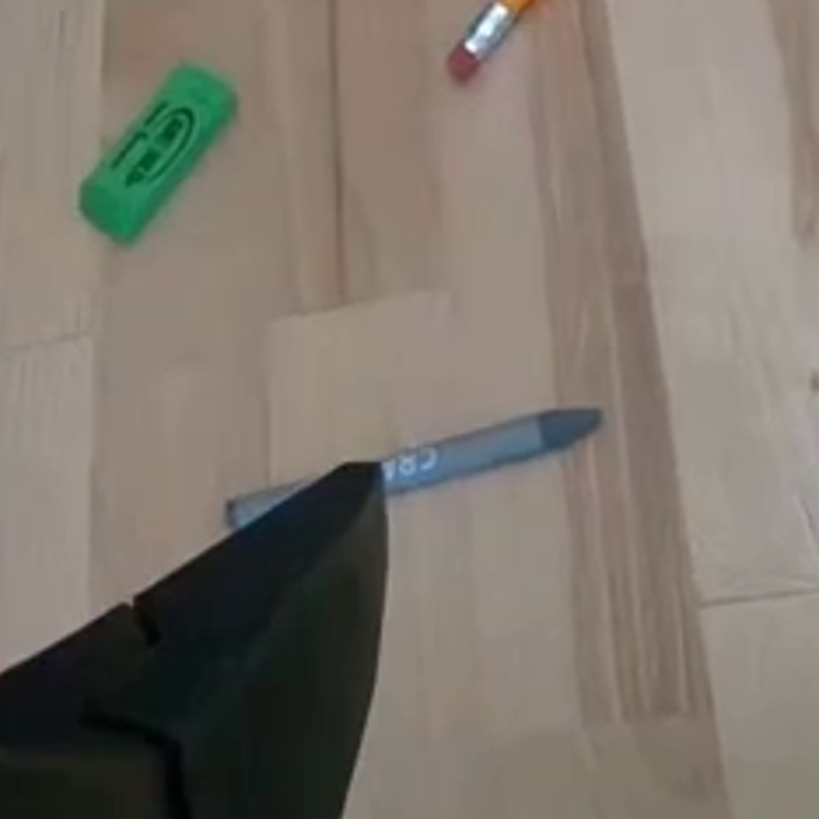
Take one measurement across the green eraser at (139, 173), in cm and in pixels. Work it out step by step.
Real span ≈ 5.1 cm
Endpoints: (96, 230), (216, 75)
Apparent span = √((216 − 96)² + (230 − 75)²) = 196 px
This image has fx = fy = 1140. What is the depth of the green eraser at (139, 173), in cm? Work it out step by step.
Depth = focal length × real span / apparent span = 1140 × 5.1 / 196 = 29.7 cm
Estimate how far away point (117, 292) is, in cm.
28.8
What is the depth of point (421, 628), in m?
0.244
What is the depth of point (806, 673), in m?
0.224
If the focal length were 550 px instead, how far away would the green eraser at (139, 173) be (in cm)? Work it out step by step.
Depth = focal length × real span / apparent span = 550 × 5.1 / 196 = 14.3 cm
